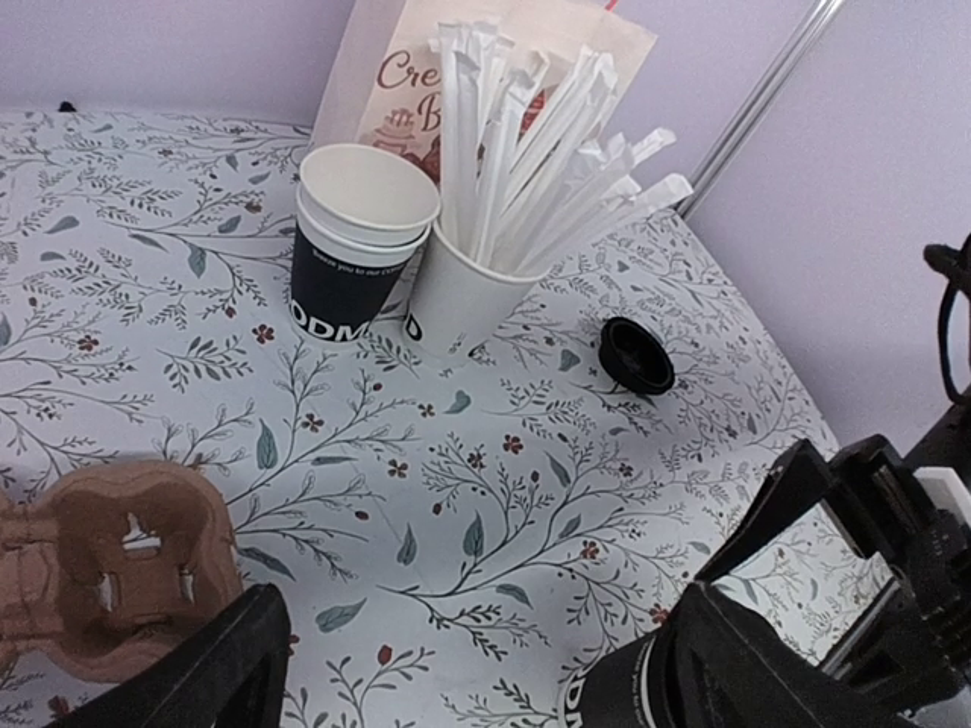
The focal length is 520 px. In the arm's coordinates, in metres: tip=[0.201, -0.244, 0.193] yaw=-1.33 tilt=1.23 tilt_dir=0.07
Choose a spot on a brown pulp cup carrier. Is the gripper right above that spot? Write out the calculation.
Brown pulp cup carrier: at (119, 564)
Going straight down, the gripper lands at: (325, 685)
Offset right in the picture ≈ -0.119 m
Offset up in the picture ≈ 0.036 m
Picture right, in the arm's axes = (cos(yaw), sin(yaw)) = (cos(-1.33), sin(-1.33)) = (0.238, -0.971)
Picture up, in the arm's axes = (-sin(yaw), cos(yaw)) = (0.971, 0.238)
Move = offset right × picture right + offset up × picture up = -0.119 × (0.238, -0.971) + 0.036 × (0.971, 0.238) = (0.007, 0.124) m
New position = tip + move = (0.201, -0.244) + (0.007, 0.124) = (0.208, -0.120) m
Length of the move = √(0.007² + 0.124²) = 0.124 m
Lined up (within 0.02 m)? 0.124 ≥ 0.02, so no
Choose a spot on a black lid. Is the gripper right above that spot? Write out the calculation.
Black lid: at (634, 357)
Going straight down, the gripper lands at: (325, 685)
Offset right in the picture ≈ 0.251 m
Offset up in the picture ≈ 0.315 m
Picture right, in the arm's axes = (cos(yaw), sin(yaw)) = (cos(-1.33), sin(-1.33)) = (0.238, -0.971)
Picture up, in the arm's axes = (-sin(yaw), cos(yaw)) = (0.971, 0.238)
Move = offset right × picture right + offset up × picture up = 0.251 × (0.238, -0.971) + 0.315 × (0.971, 0.238) = (0.366, -0.169) m
New position = tip + move = (0.201, -0.244) + (0.366, -0.169) = (0.567, -0.413) m
Length of the move = √(0.366² + (-0.169)²) = 0.403 m
Lined up (within 0.02 m)? 0.403 ≥ 0.02, so no
